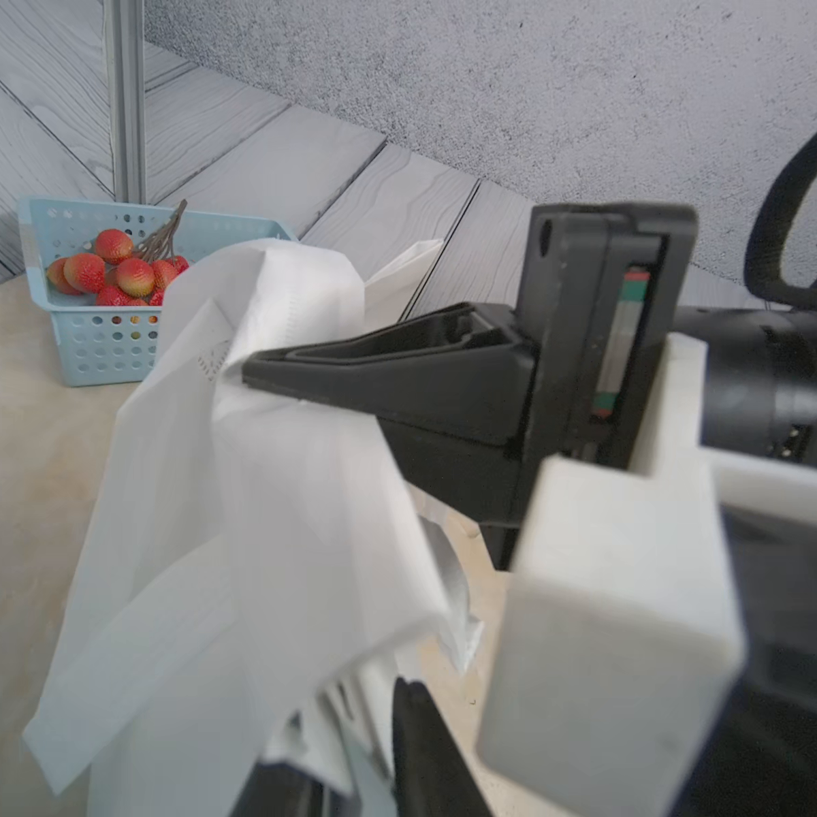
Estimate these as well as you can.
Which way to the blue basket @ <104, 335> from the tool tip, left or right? left
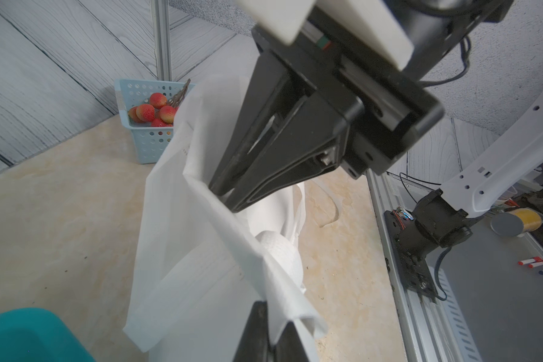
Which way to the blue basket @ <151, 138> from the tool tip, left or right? left
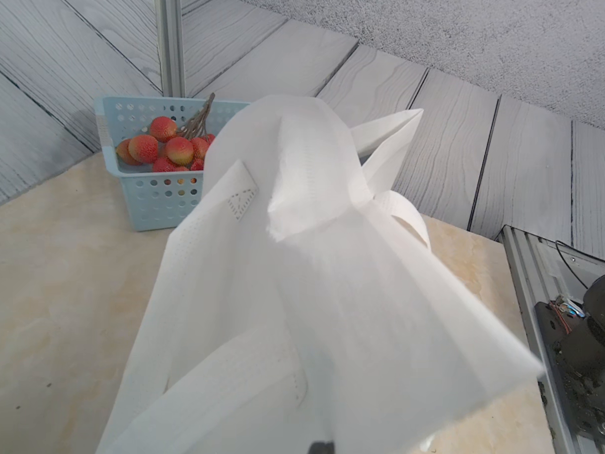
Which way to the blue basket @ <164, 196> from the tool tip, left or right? left
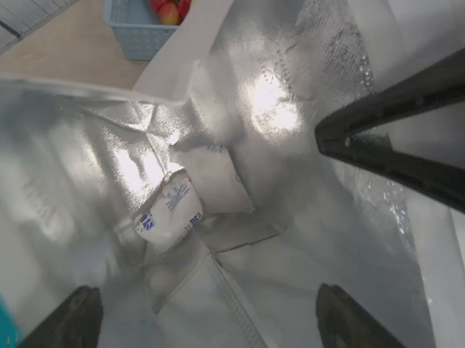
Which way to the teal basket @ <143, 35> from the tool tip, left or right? left
